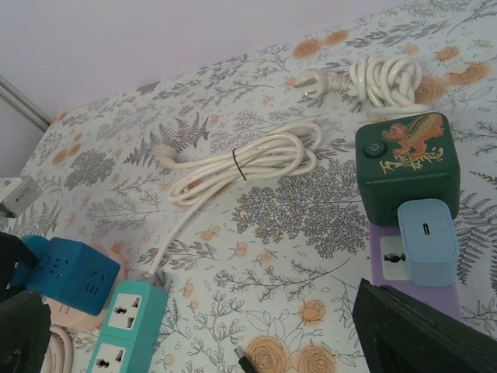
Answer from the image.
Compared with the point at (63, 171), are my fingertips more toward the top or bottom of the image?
Bottom
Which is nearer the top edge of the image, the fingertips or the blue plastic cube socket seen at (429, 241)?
The blue plastic cube socket seen at (429, 241)
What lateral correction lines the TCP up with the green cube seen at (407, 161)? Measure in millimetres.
125 to the right
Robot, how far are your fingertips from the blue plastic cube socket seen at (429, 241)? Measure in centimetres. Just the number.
16.7
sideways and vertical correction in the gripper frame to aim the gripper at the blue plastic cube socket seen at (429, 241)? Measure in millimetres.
130 to the right, 40 down
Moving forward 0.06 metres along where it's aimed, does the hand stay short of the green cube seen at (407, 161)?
Yep
